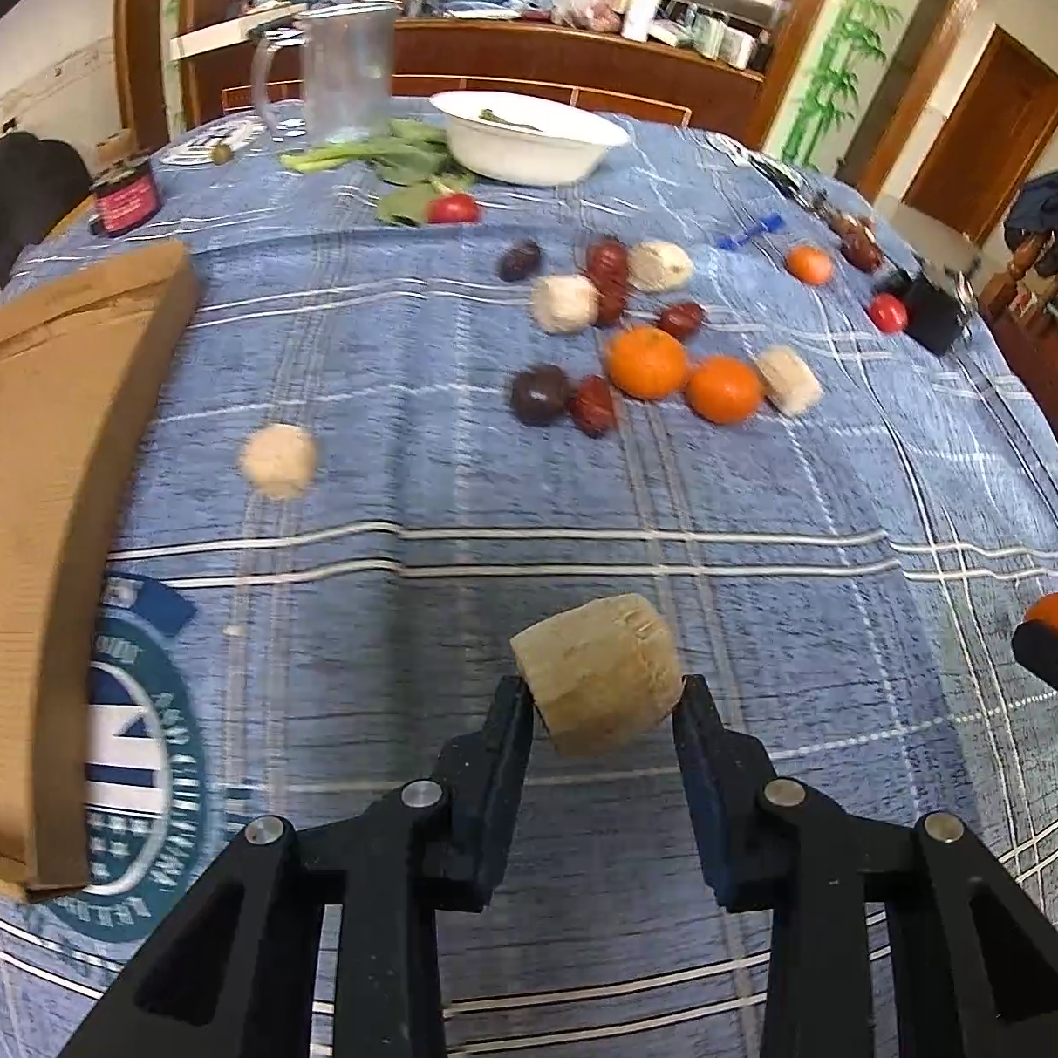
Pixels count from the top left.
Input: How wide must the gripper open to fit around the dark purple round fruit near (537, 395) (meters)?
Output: 0.026 m
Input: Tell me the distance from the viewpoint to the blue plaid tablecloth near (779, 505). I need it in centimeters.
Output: 22.4 cm
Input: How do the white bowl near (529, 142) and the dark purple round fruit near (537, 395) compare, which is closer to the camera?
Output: the dark purple round fruit
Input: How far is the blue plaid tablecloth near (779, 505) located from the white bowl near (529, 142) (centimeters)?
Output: 28.8 cm
